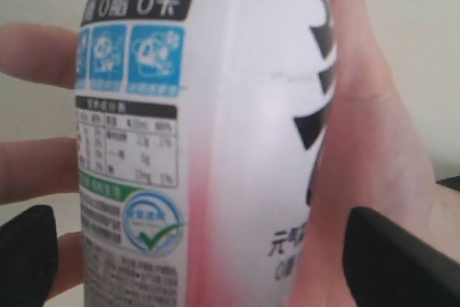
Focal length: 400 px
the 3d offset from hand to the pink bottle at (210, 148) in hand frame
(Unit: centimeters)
0.0 centimeters to the right, 4.3 centimeters up, 3.2 centimeters back
